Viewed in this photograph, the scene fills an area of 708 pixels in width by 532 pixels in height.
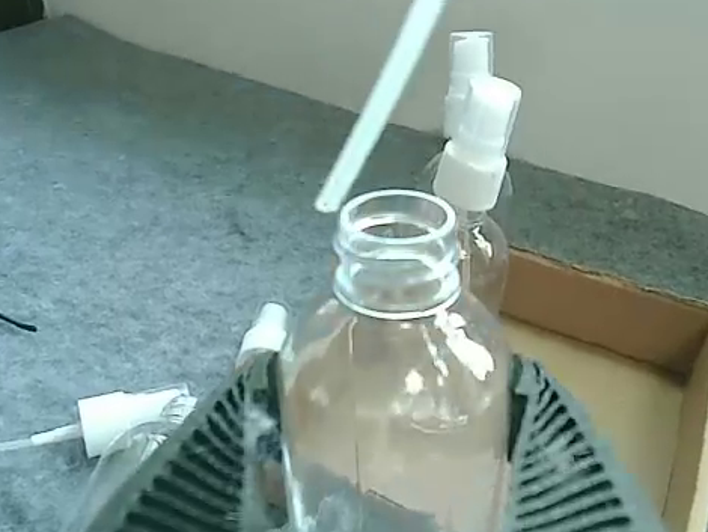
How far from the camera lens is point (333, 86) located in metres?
0.56

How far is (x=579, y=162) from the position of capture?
0.47 metres

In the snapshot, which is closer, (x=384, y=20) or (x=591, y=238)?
(x=591, y=238)

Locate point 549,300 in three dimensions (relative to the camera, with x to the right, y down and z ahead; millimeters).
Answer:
(96, 17, 329)

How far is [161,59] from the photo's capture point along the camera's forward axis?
63.5 centimetres

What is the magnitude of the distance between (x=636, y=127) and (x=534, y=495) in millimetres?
399

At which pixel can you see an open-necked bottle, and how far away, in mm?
(398,320), 99 mm

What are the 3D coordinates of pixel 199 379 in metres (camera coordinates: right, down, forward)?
(-0.068, 0.050, 0.312)

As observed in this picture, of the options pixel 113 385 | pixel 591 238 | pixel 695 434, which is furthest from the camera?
pixel 591 238

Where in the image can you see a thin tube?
(404,41)

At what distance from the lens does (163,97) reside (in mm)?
564

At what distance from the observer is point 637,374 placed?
0.31 m

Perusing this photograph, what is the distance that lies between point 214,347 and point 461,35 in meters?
0.18

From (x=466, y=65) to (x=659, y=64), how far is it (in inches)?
8.35

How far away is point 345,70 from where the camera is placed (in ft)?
1.79

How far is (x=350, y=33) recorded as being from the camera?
1.733ft

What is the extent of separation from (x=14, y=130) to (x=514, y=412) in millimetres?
497

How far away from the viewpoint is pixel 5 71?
596 millimetres

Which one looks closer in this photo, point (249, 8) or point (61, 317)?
point (61, 317)
